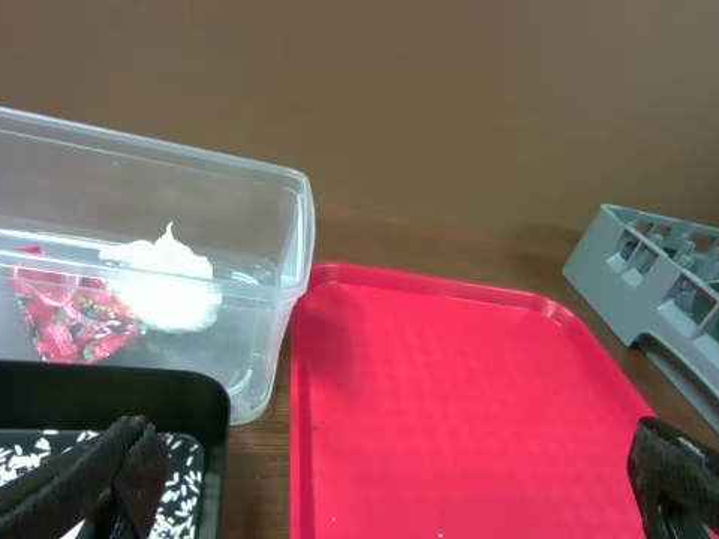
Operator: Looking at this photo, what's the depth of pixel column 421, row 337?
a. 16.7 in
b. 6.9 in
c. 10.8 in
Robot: a
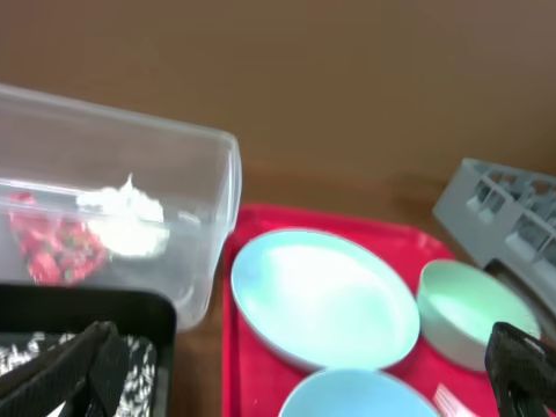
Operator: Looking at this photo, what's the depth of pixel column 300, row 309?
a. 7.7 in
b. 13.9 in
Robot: b
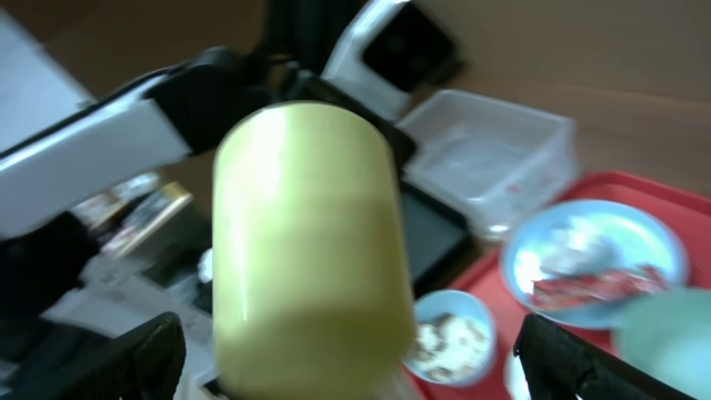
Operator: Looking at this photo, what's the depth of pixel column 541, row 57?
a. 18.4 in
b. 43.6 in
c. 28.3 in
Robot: c
